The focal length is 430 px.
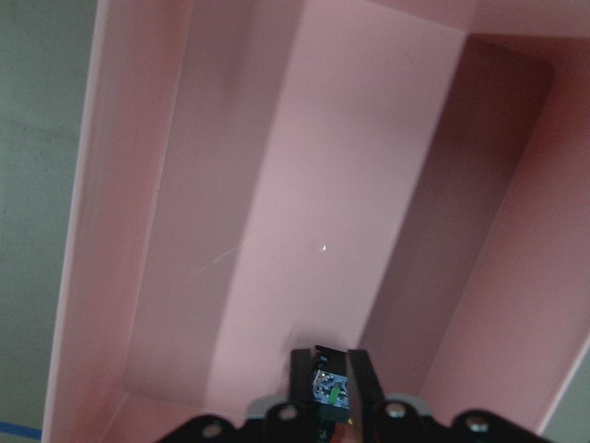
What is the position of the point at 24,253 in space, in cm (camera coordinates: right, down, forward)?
(-18.1, 2.0, 28.4)

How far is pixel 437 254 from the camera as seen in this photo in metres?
0.292

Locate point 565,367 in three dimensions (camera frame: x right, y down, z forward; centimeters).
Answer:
(13.1, 7.0, 20.7)

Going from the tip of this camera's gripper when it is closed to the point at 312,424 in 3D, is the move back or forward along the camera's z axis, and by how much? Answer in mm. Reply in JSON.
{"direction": "back", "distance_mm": 51}

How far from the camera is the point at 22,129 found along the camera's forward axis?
260mm

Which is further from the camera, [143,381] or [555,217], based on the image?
[143,381]

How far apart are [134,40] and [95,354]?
0.169 metres

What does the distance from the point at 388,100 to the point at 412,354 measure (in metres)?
0.183

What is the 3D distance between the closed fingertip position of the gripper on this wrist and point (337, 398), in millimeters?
130

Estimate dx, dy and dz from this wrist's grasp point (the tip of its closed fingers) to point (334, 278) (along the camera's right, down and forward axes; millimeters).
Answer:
(14, -20, 134)

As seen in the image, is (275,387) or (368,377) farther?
(275,387)

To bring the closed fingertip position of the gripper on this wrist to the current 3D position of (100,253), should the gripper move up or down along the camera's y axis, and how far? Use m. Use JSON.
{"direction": "up", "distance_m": 0.043}

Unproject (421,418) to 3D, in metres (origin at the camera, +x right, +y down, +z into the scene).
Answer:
(0.033, 0.052, 0.114)

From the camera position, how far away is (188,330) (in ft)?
0.993

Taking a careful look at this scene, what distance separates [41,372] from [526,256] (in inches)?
13.35

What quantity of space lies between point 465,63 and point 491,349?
0.174 metres

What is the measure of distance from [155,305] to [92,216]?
0.123 metres

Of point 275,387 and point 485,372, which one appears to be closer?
point 485,372

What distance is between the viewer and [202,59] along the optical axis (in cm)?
24.9

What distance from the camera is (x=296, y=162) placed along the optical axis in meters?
0.270

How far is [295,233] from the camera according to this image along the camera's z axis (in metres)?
0.284

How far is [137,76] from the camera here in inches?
7.71

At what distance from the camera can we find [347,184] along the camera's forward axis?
275mm

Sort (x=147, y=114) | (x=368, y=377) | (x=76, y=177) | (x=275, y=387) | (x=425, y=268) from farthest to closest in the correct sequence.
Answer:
(x=275, y=387) > (x=425, y=268) > (x=147, y=114) > (x=76, y=177) > (x=368, y=377)

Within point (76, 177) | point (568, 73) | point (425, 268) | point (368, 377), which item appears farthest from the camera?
point (425, 268)

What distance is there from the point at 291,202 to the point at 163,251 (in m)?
0.091

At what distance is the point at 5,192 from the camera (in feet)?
0.889
